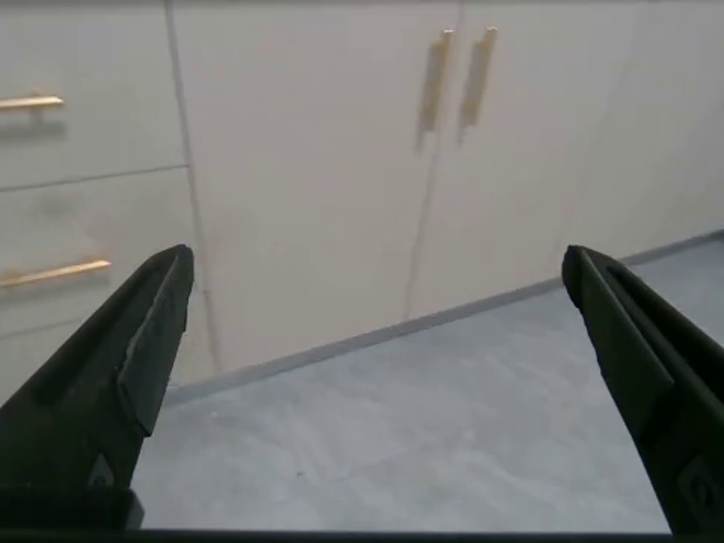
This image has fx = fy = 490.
<question>Tell me the distance from the camera to the surface at (290, 347). Measure in cm.</question>
<answer>I'd estimate 106.6 cm.</answer>
<question>Give me the depth of the surface at (545, 163). Measure in cm.</question>
<answer>About 105.6 cm.</answer>
<question>Tell me how far into the scene the surface at (510, 432) sits, measured from the camera. Measure in cm.</question>
<answer>About 104.2 cm from the camera.</answer>
<question>distance camera the surface at (398, 507)
Measure in cm.</question>
<answer>Roughly 91.0 cm.</answer>
<question>Straight-line distance, the surface at (501, 353) to the surface at (510, 432)? Measure in cm.</question>
<answer>Somewhere around 19.5 cm.</answer>
<question>For this image, determine the depth of the surface at (501, 353). Measure in cm.</question>
<answer>Close to 117.4 cm.</answer>
